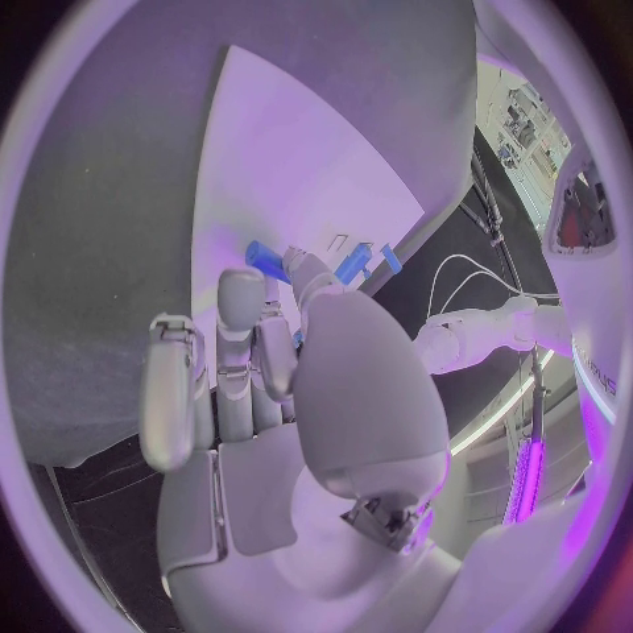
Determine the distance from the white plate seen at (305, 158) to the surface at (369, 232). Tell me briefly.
Estimated: 15.0 cm.
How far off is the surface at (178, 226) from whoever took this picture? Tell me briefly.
Estimated at 7.3 cm.
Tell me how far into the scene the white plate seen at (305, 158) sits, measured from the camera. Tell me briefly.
8.5 cm or so.
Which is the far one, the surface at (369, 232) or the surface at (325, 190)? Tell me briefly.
The more distant is the surface at (369, 232).
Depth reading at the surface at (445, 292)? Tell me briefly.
Looks like 62.5 cm.
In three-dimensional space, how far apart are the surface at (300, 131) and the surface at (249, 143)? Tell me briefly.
2.6 cm or so.
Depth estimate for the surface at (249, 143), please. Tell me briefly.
Roughly 6.2 cm.
